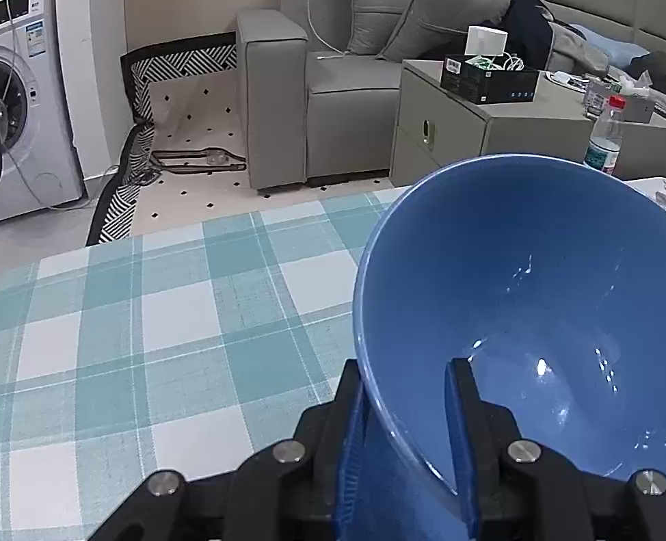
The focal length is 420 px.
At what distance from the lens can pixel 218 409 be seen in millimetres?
314

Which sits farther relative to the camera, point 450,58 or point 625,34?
point 625,34

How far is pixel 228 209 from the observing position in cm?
133.6

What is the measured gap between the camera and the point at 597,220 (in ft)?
0.56

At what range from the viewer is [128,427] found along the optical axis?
0.969ft

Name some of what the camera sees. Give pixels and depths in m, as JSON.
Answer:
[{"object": "checked counter", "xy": [140, 328], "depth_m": 0.375}]

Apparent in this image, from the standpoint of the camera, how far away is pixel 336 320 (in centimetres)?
38.6

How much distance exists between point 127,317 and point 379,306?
1.097 ft

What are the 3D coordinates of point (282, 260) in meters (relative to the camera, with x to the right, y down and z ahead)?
(-0.055, -0.010, 0.447)

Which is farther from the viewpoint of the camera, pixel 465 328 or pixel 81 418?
pixel 81 418

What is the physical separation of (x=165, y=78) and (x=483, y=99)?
154.4 centimetres

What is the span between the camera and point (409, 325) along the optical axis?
0.15m

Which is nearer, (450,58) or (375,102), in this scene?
(450,58)

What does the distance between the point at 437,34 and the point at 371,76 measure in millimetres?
324

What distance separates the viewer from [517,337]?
0.19 metres

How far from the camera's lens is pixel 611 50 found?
1.46 meters

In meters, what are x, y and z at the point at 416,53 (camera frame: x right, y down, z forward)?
(0.290, -0.823, 1.418)

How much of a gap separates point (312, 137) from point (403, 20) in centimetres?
61.1
